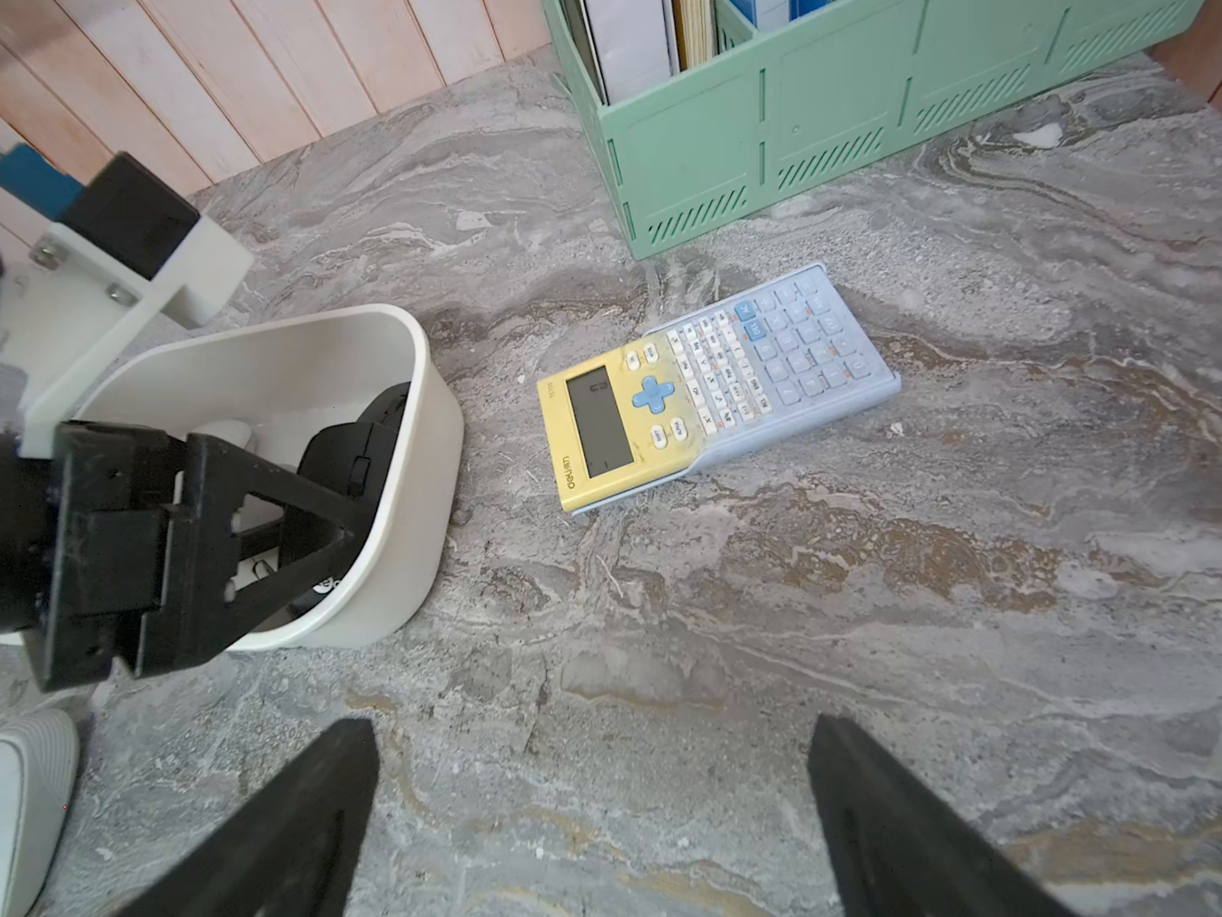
Q: The yellow-and-blue calculator — real length? No need to be exact.
A: I make the yellow-and-blue calculator about 16 cm.
Q: depth from camera for the white mouse at x=8, y=794
No need to be exact.
A: Depth: 25 cm.
Q: Depth reading at the yellow-and-blue calculator? No need to be exact.
A: About 25 cm from the camera.
